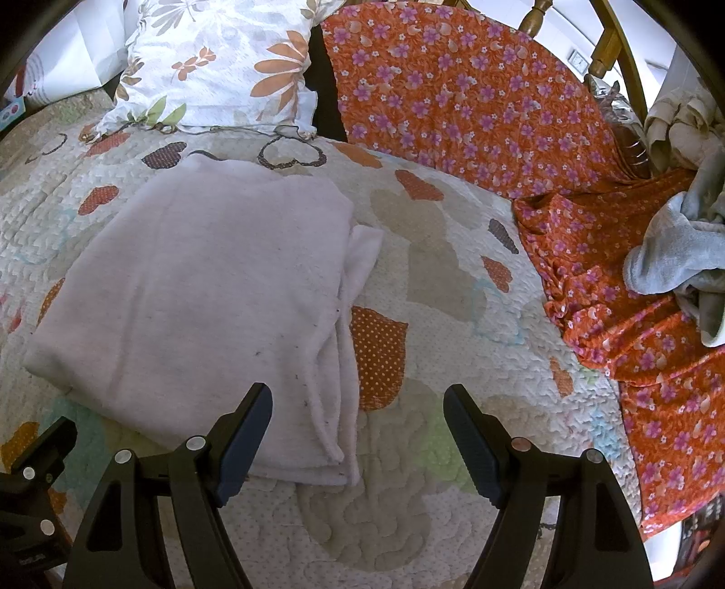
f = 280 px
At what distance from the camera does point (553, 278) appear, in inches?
15.2
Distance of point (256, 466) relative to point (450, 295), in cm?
25.1
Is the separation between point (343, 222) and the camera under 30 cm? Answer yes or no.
yes
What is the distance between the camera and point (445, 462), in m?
0.178
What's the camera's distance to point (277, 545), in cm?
11.3
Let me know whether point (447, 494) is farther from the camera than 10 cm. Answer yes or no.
yes
